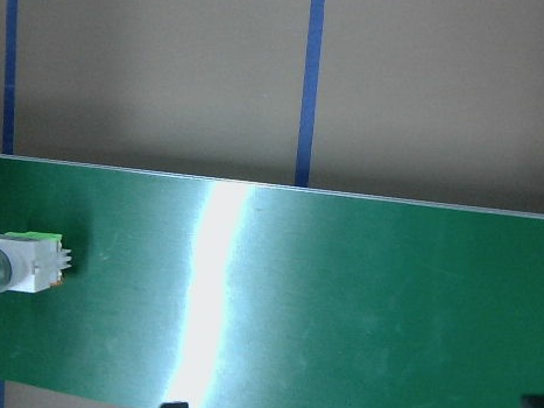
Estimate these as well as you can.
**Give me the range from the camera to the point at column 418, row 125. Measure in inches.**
13.9 in.

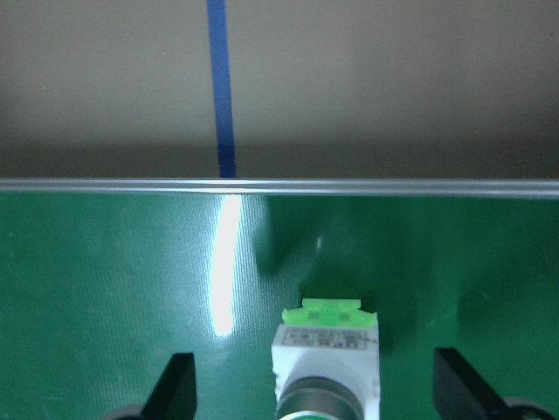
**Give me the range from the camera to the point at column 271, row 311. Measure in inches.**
6.8 in.

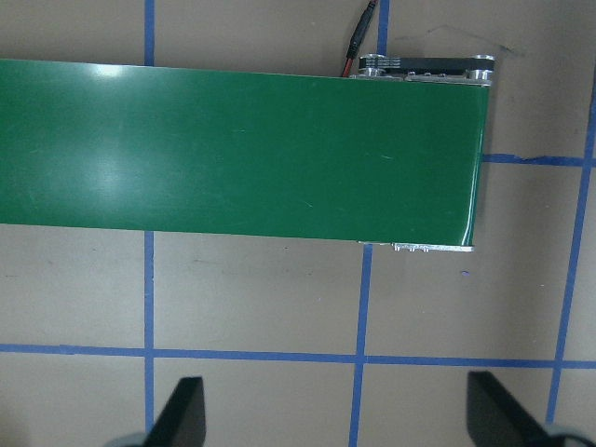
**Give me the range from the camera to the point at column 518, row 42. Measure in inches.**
17.9 in.

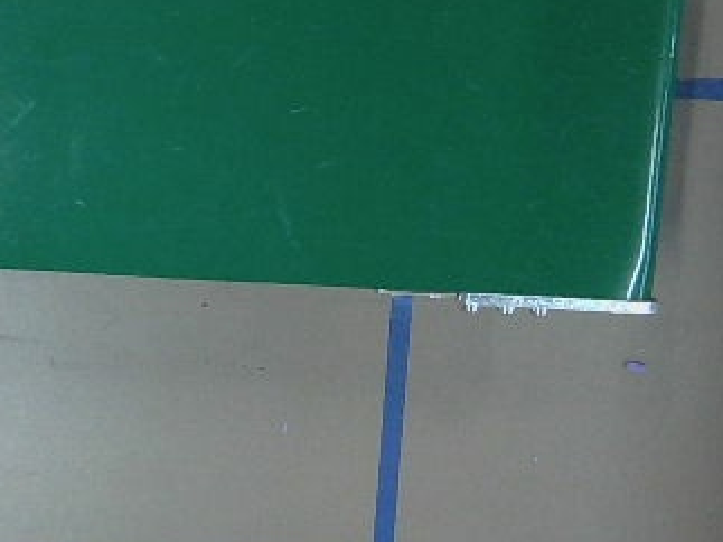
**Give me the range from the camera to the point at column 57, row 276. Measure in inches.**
18.3 in.

